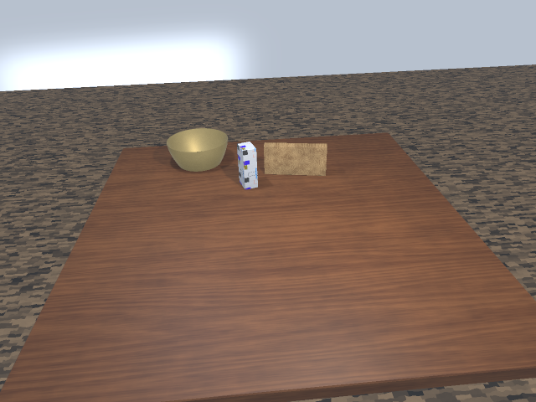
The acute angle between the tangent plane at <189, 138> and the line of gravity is 17 degrees.
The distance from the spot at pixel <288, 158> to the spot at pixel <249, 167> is 5 inches.
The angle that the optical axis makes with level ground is 31 degrees.
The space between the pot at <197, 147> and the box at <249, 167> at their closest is 4 inches.
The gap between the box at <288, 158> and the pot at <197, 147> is 5 inches.
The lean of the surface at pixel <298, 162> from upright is 0 degrees.
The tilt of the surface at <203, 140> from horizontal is 70 degrees.
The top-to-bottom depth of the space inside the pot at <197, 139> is 3 inches.
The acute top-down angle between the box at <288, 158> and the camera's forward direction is 83 degrees.
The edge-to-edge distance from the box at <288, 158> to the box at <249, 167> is 2 inches.
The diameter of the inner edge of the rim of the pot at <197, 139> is 7 inches.
